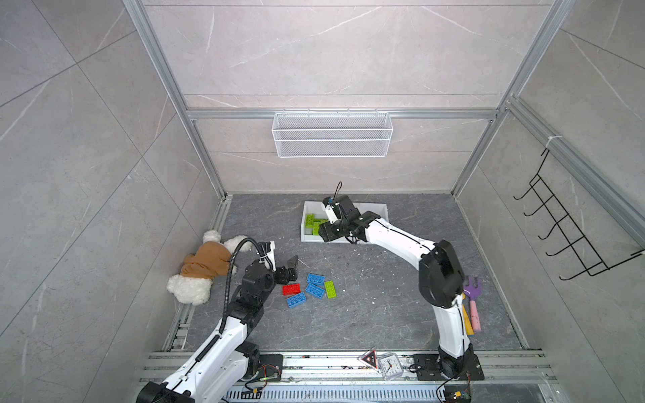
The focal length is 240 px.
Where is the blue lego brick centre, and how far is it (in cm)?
(312, 289), 89.2 cm
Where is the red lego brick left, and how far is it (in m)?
(288, 289), 0.893 m
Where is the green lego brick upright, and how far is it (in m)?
(331, 290), 0.904 m
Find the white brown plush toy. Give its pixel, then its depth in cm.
(209, 262), 90.5 cm
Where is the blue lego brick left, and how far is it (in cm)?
(293, 302), 87.2 cm
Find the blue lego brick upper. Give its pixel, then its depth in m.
(319, 280), 0.919 m
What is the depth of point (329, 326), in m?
0.831
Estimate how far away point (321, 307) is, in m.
0.874
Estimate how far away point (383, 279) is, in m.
0.940
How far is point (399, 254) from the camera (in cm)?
61.0
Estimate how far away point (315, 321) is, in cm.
84.4
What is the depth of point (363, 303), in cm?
88.3
